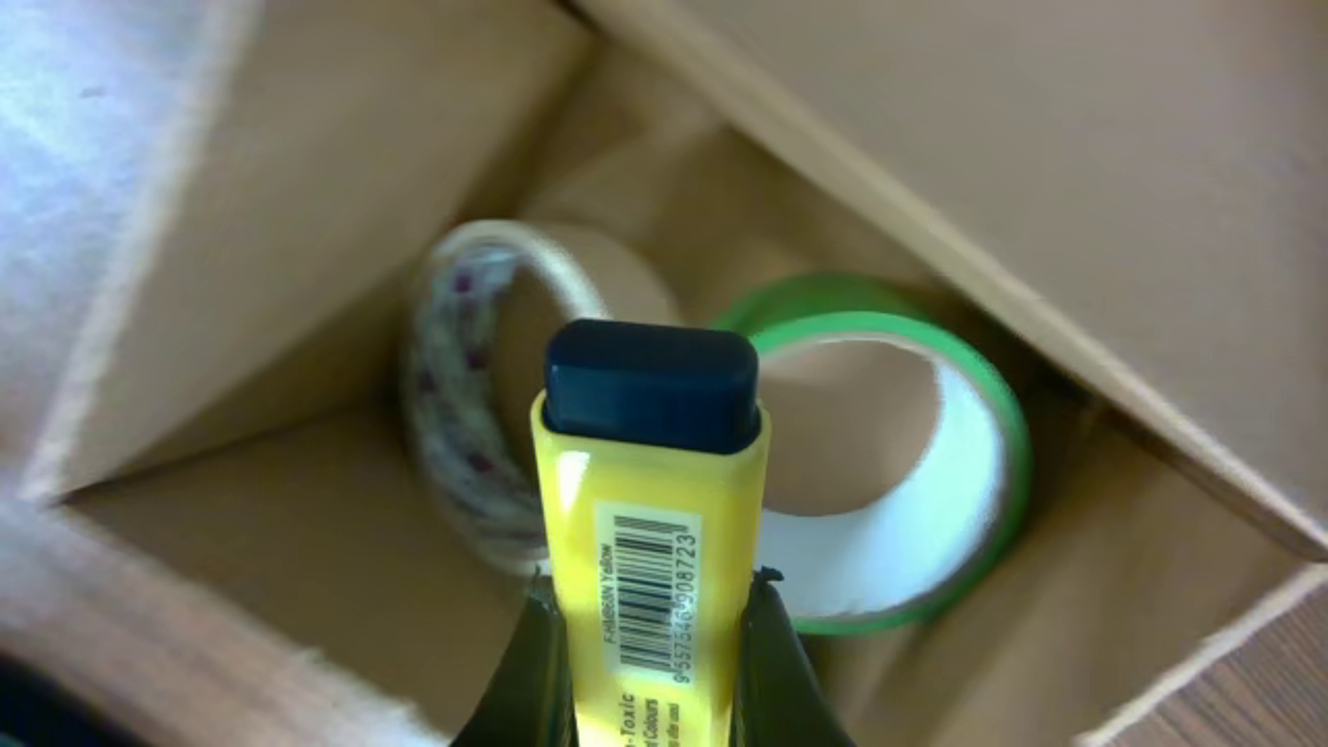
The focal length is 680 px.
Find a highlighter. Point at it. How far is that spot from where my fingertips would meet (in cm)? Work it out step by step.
Where the fingertips would meet: at (656, 618), depth ≈ 9.5 cm
Highlighter: at (648, 416), depth ≈ 6.7 cm
Ahead = object depth − fingertip depth = 6.7 − 9.5 = -2.8 cm
Right of the fingertips ≈ -0.1 cm
Down from the fingertips ≈ -3.0 cm
Total distance = √(ahead² + right² + down²) = √((-2.8)² + (-0.1)² + (-3.0)²) = 4.1 cm
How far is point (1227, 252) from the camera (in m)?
0.115
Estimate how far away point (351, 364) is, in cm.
18.4
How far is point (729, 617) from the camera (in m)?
0.077
